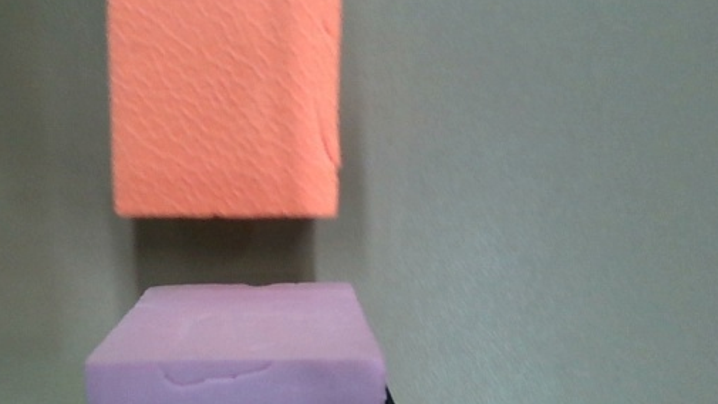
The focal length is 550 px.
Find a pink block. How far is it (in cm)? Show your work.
Position in the image: (236, 397)
Opposite edges: (88, 401), (384, 401)
Size in pixels = 384 - 88 = 296 px
True size: about 5.8 cm
Distance from the camera = focal length * true size / size in pixels = 550 * 5.8 / 296 = 10.8 cm
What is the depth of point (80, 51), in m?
0.205
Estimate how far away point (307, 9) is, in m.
0.139
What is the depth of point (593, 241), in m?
0.202
